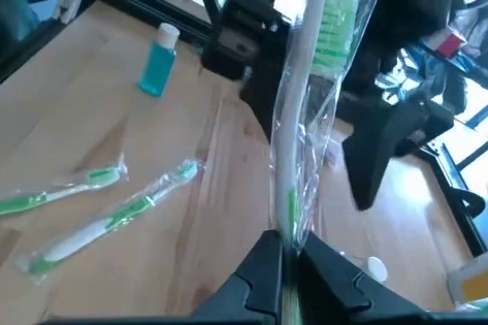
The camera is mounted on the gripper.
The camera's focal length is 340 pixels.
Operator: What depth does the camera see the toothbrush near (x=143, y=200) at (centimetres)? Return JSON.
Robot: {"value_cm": 33.2}
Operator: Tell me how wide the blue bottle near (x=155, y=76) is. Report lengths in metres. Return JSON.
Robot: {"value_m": 0.031}
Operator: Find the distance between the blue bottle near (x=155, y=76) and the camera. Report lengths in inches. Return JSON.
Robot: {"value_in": 16.8}
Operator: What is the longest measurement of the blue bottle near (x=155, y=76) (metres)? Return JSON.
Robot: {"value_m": 0.090}
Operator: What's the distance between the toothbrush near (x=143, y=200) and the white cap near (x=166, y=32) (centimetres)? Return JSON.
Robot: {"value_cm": 20.3}
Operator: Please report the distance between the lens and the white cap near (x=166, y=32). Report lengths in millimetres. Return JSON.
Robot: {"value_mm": 390}
